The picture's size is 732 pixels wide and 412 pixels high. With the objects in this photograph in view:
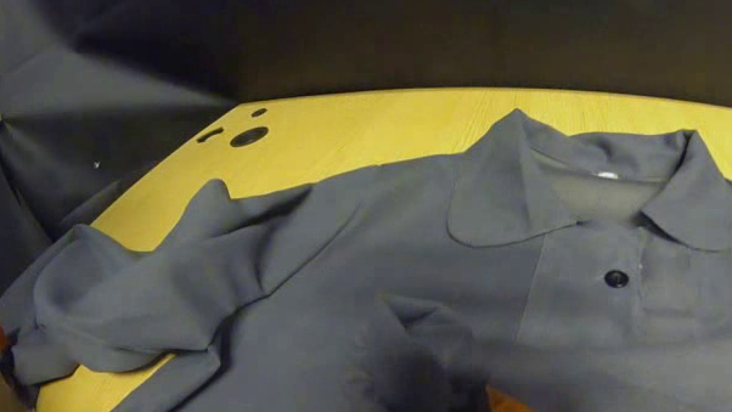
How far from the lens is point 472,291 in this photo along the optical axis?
0.21m

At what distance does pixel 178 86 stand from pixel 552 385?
675 millimetres

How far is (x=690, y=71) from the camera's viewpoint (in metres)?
0.31

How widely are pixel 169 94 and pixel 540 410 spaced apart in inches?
27.06

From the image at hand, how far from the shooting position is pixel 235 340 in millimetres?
218

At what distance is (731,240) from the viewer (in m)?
0.17

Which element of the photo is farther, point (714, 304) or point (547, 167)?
point (547, 167)

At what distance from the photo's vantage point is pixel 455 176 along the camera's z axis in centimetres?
28.4

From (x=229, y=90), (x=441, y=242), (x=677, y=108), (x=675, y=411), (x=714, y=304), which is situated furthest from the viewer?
(x=229, y=90)

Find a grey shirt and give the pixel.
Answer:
(628, 328)

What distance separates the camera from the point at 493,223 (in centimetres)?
24.3

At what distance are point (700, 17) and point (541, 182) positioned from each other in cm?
30.9

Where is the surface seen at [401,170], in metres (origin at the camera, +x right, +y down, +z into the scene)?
(0.028, -0.032, 0.308)

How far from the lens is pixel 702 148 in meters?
0.23

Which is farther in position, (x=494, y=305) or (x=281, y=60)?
(x=281, y=60)

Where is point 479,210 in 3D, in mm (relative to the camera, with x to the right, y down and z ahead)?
(76, 3, 254)

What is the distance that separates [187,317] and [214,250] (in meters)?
0.05

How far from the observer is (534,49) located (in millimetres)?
382
